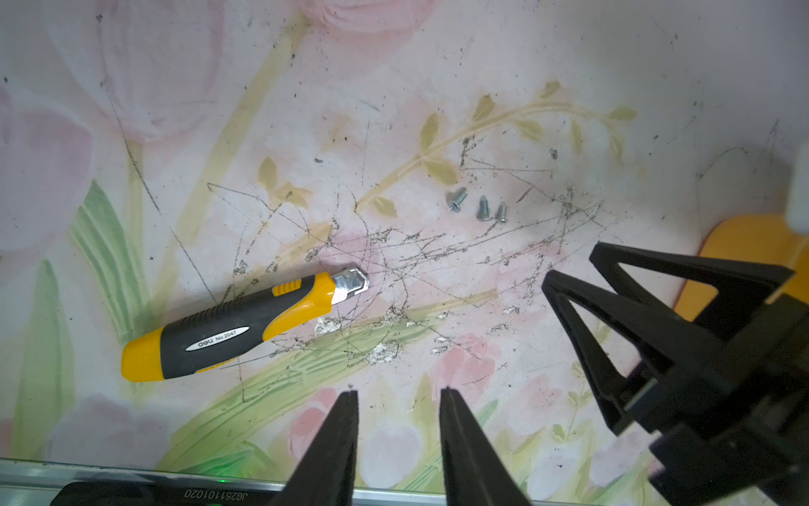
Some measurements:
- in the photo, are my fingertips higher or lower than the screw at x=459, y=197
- The fingertips are lower in the photo.
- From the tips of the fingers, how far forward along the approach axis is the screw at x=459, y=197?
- Approx. 14.8 cm.
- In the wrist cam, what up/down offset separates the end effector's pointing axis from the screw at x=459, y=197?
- About 2.2 cm up.
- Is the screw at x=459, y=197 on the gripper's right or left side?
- Right, as far as I can tell.
